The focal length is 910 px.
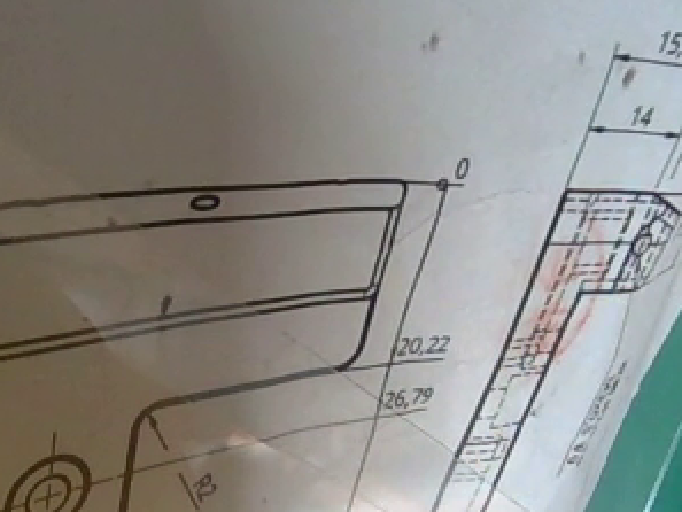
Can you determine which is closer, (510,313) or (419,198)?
(419,198)

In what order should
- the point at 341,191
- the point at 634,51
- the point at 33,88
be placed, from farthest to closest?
the point at 634,51, the point at 341,191, the point at 33,88

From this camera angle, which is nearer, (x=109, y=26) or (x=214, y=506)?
(x=109, y=26)

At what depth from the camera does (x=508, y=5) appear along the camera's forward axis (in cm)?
8.8

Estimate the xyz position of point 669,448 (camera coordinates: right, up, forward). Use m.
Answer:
(0.061, -0.036, 0.178)

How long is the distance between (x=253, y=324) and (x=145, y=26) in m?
0.030

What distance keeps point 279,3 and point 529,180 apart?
0.139 ft

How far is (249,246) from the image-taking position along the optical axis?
78 mm

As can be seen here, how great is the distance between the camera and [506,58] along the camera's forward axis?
0.300 feet

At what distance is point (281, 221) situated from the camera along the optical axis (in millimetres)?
79

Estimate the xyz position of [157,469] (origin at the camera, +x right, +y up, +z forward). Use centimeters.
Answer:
(-1.7, -1.9, 8.0)

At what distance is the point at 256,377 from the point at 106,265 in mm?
23

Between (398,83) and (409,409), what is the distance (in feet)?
0.130

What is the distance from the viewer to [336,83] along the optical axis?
3.04 inches

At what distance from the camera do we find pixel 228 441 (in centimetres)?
8.6

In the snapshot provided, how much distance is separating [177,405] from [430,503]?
0.048 m

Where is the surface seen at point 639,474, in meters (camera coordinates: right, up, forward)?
(0.054, -0.040, 0.172)

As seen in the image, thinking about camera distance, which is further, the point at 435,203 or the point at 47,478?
the point at 435,203

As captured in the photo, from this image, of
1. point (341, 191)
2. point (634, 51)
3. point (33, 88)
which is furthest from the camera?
point (634, 51)

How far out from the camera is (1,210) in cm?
6.0

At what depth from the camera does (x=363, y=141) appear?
0.271ft

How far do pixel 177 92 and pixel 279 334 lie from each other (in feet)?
0.091

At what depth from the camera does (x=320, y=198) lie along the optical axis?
3.22 inches
